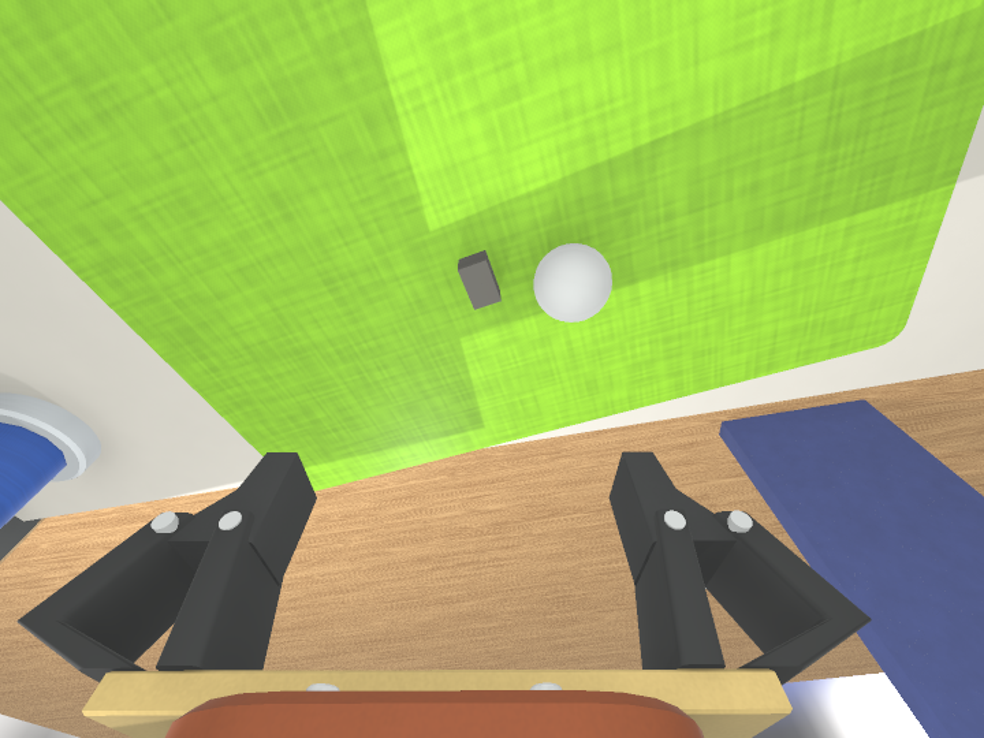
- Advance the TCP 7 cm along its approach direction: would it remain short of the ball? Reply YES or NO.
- YES
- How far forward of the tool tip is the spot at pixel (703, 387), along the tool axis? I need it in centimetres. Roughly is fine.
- Approximately 19 cm
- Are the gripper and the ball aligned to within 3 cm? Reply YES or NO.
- NO
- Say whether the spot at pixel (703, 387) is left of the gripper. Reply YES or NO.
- NO
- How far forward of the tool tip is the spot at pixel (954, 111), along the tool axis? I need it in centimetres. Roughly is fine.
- Approximately 19 cm
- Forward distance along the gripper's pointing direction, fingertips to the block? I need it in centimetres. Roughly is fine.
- Approximately 17 cm
